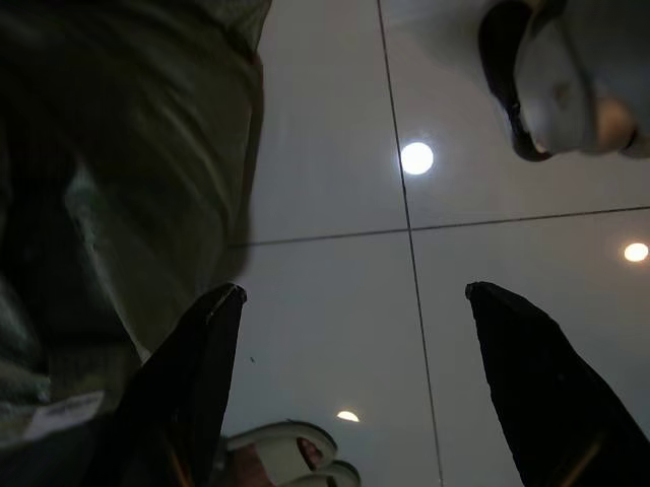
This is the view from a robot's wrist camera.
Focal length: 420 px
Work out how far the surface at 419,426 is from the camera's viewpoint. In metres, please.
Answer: Estimated at 0.806 m.
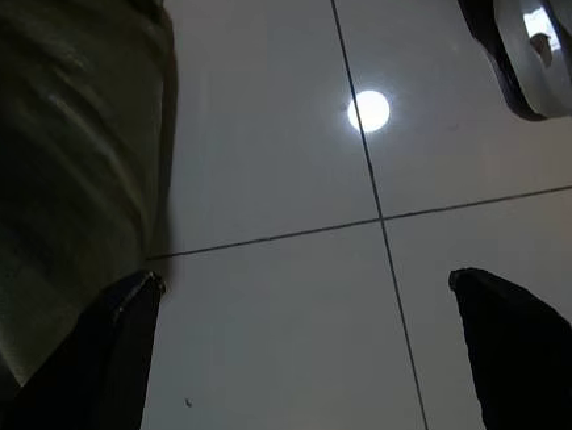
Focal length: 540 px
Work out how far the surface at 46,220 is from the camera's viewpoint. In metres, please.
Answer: Estimated at 0.453 m.
